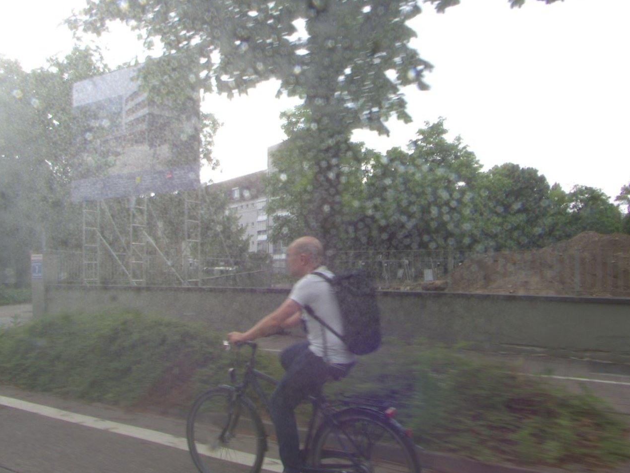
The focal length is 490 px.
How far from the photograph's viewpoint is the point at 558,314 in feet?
26.5

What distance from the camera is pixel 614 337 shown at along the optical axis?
7713mm

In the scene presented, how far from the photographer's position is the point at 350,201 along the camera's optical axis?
20.1 ft

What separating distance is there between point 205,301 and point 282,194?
94.3ft

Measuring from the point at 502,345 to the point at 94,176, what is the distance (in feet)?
38.8

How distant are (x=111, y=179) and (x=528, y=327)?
37.2 ft

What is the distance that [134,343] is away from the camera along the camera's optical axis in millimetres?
6417

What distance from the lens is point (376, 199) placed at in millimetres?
47795

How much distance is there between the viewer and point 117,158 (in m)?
13.8

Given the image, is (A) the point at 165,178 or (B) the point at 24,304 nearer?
(A) the point at 165,178

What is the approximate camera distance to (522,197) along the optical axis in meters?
78.3

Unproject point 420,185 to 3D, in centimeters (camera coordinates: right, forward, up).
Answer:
(693, 3319, 324)

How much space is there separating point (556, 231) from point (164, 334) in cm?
7877

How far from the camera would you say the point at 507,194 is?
215 feet

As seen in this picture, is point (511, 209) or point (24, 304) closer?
point (24, 304)

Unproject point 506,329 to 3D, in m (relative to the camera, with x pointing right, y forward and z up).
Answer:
(3.22, 8.39, -1.51)

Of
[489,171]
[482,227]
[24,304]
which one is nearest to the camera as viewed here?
[24,304]

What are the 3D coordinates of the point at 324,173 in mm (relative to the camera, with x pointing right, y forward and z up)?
(97, 5643, 689)

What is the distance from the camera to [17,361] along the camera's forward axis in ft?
22.5

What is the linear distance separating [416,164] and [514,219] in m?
33.5

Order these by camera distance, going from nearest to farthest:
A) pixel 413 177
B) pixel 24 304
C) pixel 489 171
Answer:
pixel 24 304
pixel 413 177
pixel 489 171

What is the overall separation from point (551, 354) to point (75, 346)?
24.3 feet

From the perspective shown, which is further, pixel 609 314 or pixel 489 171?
pixel 489 171
